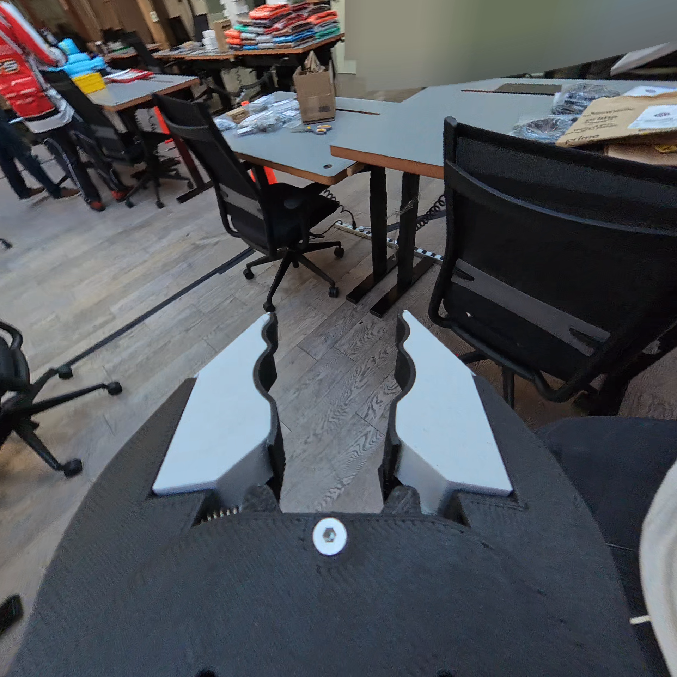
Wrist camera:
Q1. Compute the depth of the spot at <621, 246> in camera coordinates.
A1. 0.41m

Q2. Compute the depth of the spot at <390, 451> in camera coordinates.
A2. 0.07m

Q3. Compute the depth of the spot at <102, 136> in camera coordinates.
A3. 2.49m

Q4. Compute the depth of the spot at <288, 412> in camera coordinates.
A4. 1.31m

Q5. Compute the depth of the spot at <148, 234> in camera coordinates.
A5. 2.53m

